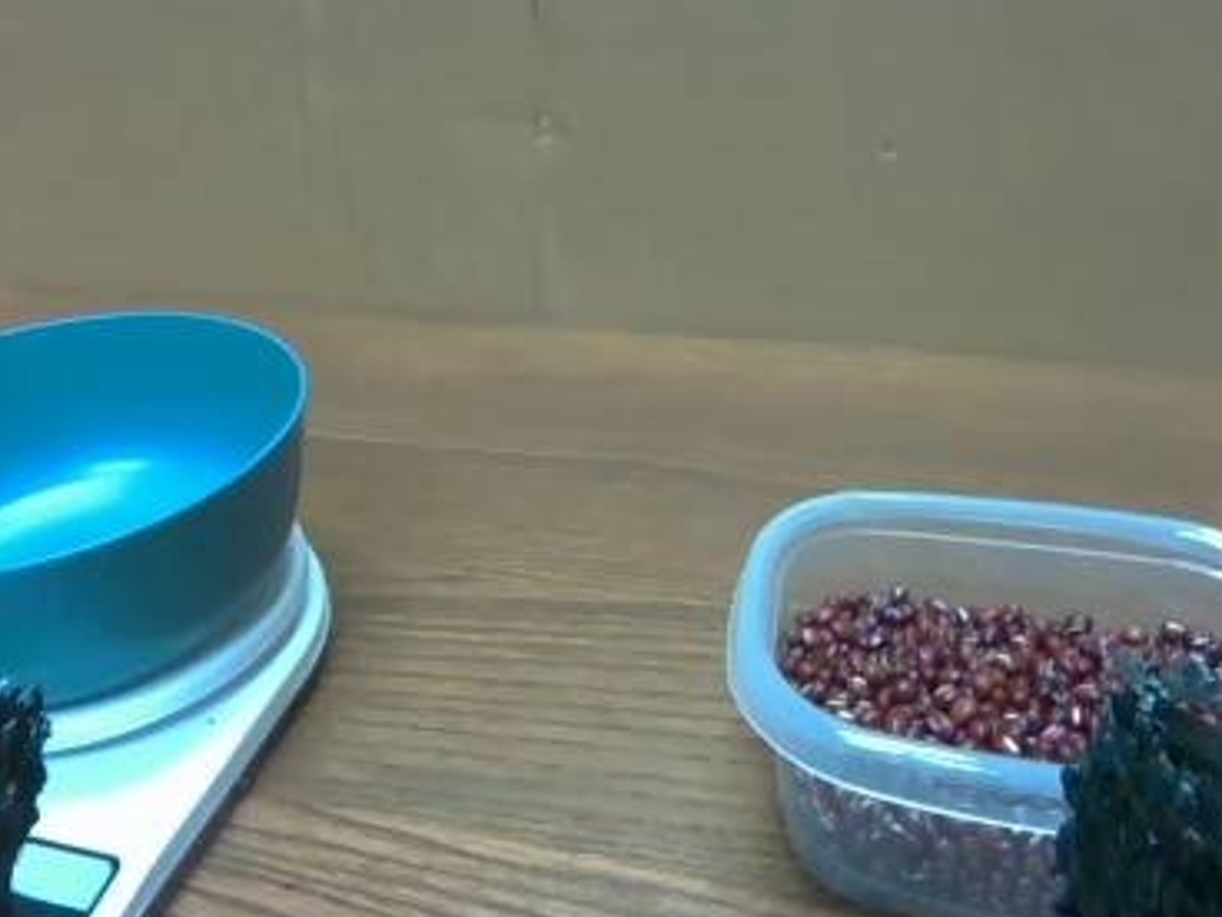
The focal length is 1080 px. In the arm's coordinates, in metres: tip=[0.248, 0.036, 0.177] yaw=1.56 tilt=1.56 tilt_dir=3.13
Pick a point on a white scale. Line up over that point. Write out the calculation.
White scale: pixel (154, 749)
Going straight down, the gripper lands: below the picture
Error right in the picture ≈ -0.128 m
Error up in the picture ≈ 0.167 m
Picture right, in the arm's axes = (cos(yaw), sin(yaw)) = (cos(1.56), sin(1.56)) = (0.011, 1.000)
Picture up, in the arm's axes = (-sin(yaw), cos(yaw)) = (-1.000, 0.011)
Move = error right · picture right + error up · picture up = -0.128 · (0.011, 1.000) + 0.167 · (-1.000, 0.011) = (-0.168, -0.126) m
Goal = tip + move = (0.248, 0.036) + (-0.168, -0.126) = (0.080, -0.090) m
Distance to move = √((-0.168)² + (-0.126)²) = 0.210 m
Lined up already (within 0.02 m)? 0.210 ≥ 0.02, so no
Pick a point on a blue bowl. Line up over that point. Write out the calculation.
Blue bowl: pixel (14, 516)
Going straight down, the gripper lands: below the picture
Error right in the picture ≈ -0.210 m
Error up in the picture ≈ 0.260 m
Picture right, in the arm's axes = (cos(yaw), sin(yaw)) = (cos(1.56), sin(1.56)) = (0.011, 1.000)
Picture up, in the arm's axes = (-sin(yaw), cos(yaw)) = (-1.000, 0.011)
Move = error right · picture right + error up · picture up = -0.210 · (0.011, 1.000) + 0.260 · (-1.000, 0.011) = (-0.262, -0.207) m
Goal = tip + move = (0.248, 0.036) + (-0.262, -0.207) = (-0.014, -0.171) m
Distance to move = √((-0.262)² + (-0.207)²) = 0.334 m
Lined up already (within 0.02 m)? 0.334 ≥ 0.02, so no
